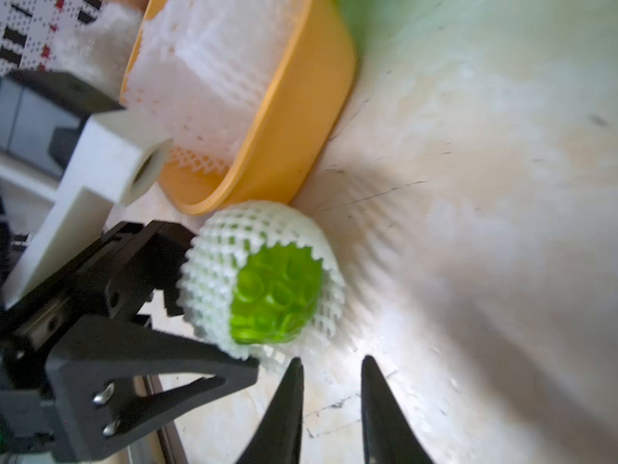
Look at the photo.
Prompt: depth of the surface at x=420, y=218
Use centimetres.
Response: 13.9 cm.

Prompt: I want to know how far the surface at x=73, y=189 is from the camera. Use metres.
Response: 0.110 m.

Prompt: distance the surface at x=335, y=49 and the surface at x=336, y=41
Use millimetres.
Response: 4 mm.

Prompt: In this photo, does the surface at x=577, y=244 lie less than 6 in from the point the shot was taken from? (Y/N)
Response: Y.

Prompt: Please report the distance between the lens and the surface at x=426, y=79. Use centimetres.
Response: 14.5 cm.

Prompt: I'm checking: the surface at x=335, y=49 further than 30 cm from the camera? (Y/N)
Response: N.

